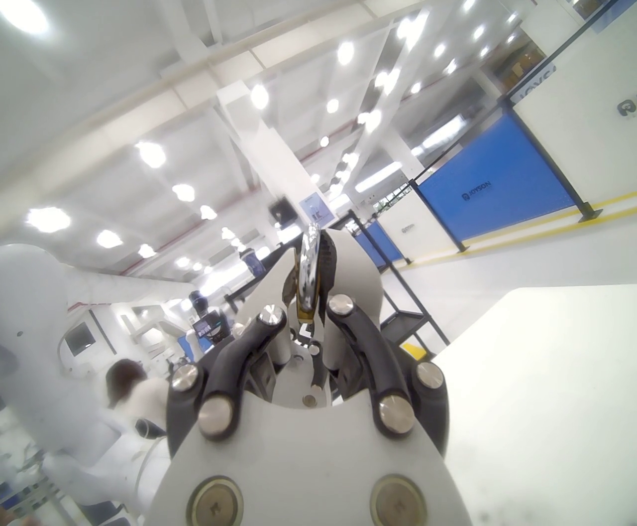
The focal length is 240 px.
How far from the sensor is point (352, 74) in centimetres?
381.6

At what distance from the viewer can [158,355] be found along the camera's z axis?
5.434 metres

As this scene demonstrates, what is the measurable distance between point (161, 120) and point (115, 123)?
490 mm

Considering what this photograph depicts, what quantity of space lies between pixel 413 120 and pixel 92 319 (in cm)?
848.0

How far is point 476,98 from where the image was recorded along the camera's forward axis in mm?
5089

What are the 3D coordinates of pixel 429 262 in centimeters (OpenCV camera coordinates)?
(180.1, 16.0, 372.3)

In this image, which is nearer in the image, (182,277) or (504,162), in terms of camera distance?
(504,162)

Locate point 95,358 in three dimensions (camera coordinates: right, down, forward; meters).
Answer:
(-4.538, 2.198, 4.708)

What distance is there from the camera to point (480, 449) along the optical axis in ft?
0.985

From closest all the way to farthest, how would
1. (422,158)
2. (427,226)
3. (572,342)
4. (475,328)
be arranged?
(572,342) < (475,328) < (427,226) < (422,158)

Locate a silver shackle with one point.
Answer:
[306, 285]

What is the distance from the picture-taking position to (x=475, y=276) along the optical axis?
226.8cm

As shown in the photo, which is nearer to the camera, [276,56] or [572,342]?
[572,342]

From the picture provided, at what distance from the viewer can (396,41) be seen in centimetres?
372.0

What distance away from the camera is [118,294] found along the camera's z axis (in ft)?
15.973

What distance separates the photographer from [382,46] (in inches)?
143.17

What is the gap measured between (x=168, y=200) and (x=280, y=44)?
9.711ft

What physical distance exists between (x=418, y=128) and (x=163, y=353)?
8.202 m
